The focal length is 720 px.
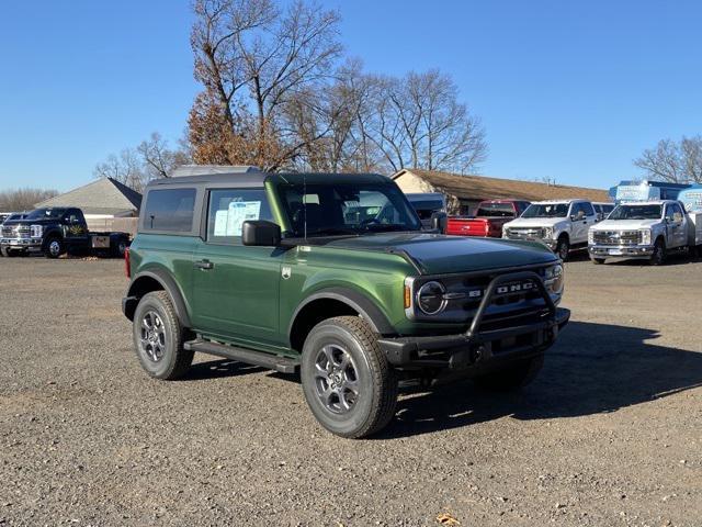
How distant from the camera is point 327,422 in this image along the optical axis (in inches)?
210

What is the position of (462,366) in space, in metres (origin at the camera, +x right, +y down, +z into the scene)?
(0.77, 0.71, 4.95)

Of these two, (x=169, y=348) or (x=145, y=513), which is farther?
(x=169, y=348)

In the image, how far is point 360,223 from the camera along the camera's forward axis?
6391mm

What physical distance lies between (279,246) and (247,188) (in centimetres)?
88

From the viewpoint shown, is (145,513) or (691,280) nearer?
(145,513)

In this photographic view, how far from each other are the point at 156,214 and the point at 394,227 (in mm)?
2583

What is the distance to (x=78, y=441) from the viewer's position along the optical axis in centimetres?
525

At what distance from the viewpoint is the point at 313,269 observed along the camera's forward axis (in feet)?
18.1

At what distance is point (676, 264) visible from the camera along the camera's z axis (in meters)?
22.2

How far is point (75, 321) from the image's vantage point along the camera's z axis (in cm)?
1103

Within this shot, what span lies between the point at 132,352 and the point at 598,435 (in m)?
5.47

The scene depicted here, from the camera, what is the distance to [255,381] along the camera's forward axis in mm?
7109

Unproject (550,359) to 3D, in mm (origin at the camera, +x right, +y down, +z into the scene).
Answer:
(2171, 1047, 7824)

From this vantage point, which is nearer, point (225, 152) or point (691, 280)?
point (691, 280)

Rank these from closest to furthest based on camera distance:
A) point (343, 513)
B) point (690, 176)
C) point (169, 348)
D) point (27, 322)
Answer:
point (343, 513), point (169, 348), point (27, 322), point (690, 176)

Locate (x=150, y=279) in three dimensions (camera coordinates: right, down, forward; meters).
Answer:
(-2.06, 0.16, 7.37)

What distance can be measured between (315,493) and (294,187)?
2850 mm

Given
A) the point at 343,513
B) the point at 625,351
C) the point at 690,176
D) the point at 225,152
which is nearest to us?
the point at 343,513

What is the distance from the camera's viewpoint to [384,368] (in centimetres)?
499

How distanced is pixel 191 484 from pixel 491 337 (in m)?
2.25

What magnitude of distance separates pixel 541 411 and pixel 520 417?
270 millimetres

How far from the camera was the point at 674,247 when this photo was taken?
2225 centimetres
